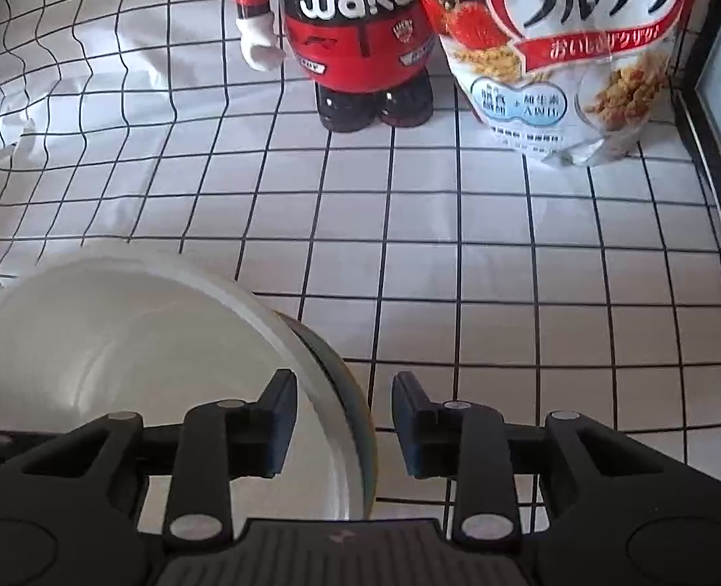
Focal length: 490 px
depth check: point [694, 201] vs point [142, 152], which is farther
point [142, 152]
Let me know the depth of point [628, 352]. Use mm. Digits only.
241
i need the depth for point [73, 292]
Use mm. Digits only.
154
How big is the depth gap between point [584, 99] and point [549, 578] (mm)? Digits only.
190
